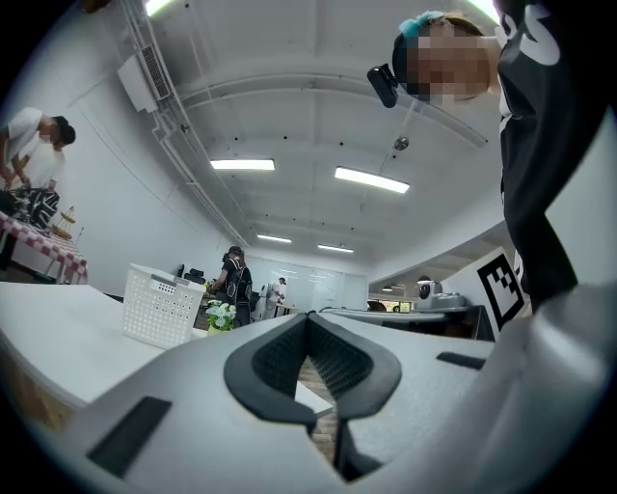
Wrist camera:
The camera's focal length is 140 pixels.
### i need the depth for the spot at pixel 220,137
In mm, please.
2350 millimetres.

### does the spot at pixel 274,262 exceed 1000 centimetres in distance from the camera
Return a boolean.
False

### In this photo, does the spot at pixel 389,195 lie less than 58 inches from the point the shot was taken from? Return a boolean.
False

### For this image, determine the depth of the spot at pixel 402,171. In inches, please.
97.8 inches.

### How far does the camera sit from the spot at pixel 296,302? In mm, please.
5050 millimetres.

